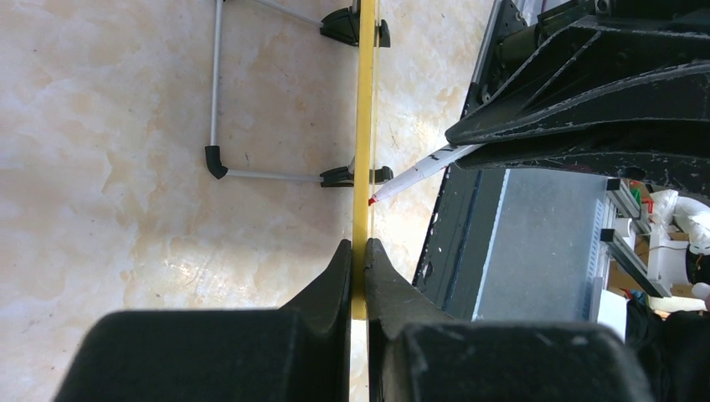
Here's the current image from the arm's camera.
* **pixel [419, 193] distance to camera (cm):** 43.0
* **pixel [0, 122] distance from lens (cm):** 20.5
* **3D distance between pixel [458, 28] and pixel [106, 64] (cm):** 42.1
* **lens-to-pixel [106, 64] distance (cm):** 23.8
* **foreground pick, pixel [212, 168] vs pixel [628, 160]:** pixel [628, 160]
* **3D dist pixel [419, 193] to pixel [212, 168] (cm):** 24.0
* **pixel [216, 120] camera range (cm):** 28.2
